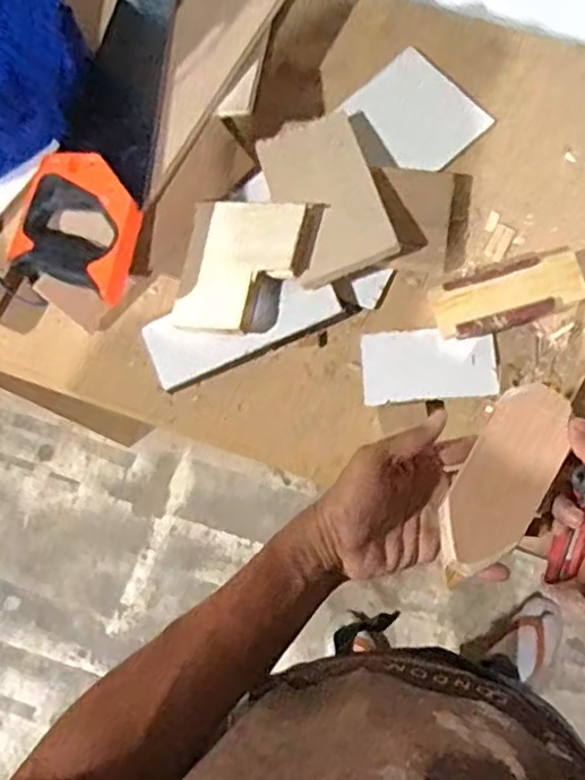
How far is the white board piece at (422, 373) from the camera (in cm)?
64.8
